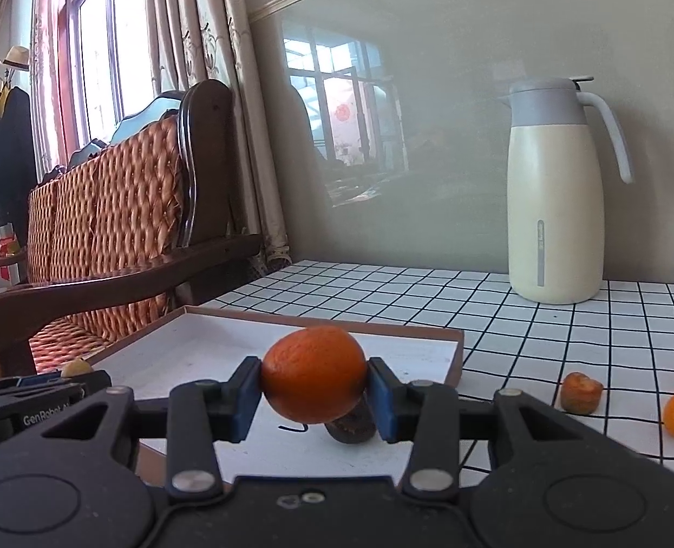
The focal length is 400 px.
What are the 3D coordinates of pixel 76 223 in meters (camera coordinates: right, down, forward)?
(-0.848, -0.165, 1.115)

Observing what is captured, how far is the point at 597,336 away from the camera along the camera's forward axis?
14.17 inches

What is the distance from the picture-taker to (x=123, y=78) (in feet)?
4.318

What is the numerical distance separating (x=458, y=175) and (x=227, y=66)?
529 millimetres

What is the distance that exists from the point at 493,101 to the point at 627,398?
1.533ft

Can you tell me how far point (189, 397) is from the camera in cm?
8.6

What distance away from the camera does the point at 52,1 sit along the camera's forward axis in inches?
55.23

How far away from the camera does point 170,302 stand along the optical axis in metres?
0.743

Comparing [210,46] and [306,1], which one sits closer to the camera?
[306,1]

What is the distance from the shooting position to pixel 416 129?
0.641m

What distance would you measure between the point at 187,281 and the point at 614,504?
70.6cm

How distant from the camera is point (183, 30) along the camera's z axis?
30.29 inches

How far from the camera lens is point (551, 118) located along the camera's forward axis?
0.396m

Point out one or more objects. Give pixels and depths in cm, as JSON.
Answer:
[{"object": "orange citrus", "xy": [314, 374], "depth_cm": 12.1}, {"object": "checked tablecloth", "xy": [514, 336], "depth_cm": 39.7}, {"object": "cream thermos jug", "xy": [557, 206], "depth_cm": 41.6}]

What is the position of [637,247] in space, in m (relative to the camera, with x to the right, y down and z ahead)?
(0.442, -0.038, 0.472)

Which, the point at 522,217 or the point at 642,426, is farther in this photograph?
the point at 522,217

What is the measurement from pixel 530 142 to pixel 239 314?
39.4cm

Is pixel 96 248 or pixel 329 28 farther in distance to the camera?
pixel 96 248
